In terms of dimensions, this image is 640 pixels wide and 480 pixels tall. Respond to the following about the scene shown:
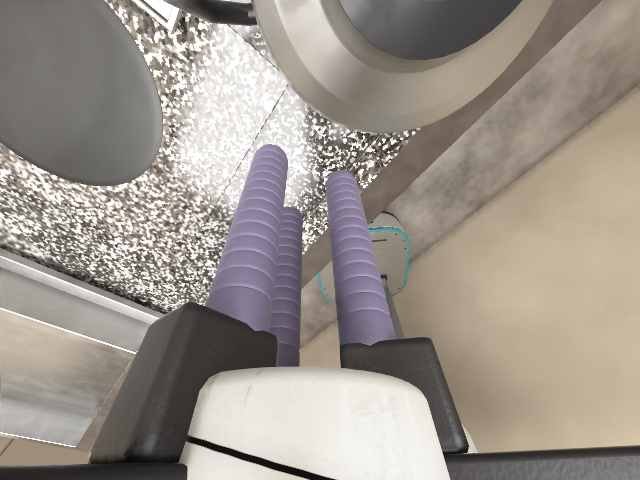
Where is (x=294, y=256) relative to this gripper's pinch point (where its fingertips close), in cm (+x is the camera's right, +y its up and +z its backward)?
(-0.2, -4.1, 1.9)

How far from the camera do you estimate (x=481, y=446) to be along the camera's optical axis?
85.3cm

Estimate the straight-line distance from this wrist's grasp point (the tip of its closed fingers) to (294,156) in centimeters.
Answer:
23.7

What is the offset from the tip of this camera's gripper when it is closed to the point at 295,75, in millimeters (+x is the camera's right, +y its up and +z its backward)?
(-5, 76, -22)

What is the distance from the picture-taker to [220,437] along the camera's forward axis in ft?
0.110

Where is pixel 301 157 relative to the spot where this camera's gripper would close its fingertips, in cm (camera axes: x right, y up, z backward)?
(-1.7, 8.9, -21.8)

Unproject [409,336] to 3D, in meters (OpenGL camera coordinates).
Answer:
(0.495, -0.534, -1.328)

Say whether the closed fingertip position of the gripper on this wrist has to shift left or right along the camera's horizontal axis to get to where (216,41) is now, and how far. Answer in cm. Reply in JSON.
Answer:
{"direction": "left", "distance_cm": 10.8}

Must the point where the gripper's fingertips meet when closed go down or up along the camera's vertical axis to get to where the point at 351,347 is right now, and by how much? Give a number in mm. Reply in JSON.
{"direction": "down", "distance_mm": 61}

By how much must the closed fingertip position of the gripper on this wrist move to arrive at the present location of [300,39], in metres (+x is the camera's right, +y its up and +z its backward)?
(-0.001, 0.084, -0.003)

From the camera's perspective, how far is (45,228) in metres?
0.421

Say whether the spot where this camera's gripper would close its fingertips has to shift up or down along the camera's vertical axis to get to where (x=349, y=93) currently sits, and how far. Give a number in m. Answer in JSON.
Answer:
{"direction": "up", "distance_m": 0.062}

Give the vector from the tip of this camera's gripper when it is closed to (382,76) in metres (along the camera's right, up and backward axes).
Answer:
(0.048, 0.065, -0.006)

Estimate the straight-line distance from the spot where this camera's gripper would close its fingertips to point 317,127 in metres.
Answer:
0.231

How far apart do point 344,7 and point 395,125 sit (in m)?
0.083

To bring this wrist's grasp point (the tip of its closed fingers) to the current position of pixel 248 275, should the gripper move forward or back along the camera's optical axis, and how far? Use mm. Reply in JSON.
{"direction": "back", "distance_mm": 75}

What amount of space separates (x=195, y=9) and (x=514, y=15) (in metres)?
0.210

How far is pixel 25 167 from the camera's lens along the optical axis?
356 mm

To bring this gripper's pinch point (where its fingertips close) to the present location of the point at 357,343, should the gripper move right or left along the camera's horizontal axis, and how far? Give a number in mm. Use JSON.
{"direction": "right", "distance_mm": 21}

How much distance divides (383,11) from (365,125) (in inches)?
2.85
